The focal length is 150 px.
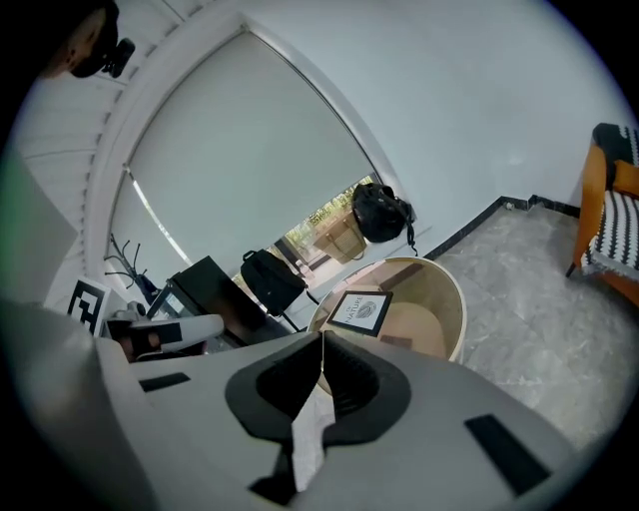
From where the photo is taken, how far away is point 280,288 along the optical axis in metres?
1.086

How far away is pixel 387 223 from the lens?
83.9 centimetres

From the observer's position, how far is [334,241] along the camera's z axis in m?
1.006

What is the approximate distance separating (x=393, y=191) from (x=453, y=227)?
1.832 feet

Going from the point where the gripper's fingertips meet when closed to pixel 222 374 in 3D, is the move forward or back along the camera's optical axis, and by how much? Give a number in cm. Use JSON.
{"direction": "back", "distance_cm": 5.7}

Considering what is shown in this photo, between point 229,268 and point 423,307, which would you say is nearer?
point 423,307

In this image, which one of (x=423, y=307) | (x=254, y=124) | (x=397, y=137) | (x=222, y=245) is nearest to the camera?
(x=423, y=307)

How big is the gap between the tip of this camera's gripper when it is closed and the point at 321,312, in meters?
0.649

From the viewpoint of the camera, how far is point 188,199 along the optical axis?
39.47 inches

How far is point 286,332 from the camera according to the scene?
4.090ft

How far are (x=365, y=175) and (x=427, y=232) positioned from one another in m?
0.610

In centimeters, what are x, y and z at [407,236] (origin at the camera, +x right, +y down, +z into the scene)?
(57.3, -14.0, 92.5)

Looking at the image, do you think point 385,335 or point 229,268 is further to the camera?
point 229,268

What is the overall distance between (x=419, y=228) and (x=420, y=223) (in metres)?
0.036

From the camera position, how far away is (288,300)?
3.615 feet

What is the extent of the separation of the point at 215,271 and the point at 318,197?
3.032ft

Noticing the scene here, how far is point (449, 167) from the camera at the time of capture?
2.493 feet

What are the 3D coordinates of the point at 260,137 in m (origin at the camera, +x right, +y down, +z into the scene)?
(-0.450, -0.869, 0.878)

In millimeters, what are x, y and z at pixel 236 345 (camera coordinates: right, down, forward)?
(-518, 537, 759)

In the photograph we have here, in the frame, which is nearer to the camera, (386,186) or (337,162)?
(386,186)

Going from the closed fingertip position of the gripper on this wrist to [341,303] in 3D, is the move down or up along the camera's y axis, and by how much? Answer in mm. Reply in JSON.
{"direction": "down", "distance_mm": 133}

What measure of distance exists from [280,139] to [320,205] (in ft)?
1.878

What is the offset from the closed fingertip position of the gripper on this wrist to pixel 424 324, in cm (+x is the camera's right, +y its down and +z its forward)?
(42.9, 22.7, 41.2)

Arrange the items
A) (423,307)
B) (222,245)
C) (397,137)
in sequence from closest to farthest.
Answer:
(423,307) → (397,137) → (222,245)

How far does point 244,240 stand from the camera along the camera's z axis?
3.786 ft

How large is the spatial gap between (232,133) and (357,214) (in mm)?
1127

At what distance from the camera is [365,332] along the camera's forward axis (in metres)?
0.404
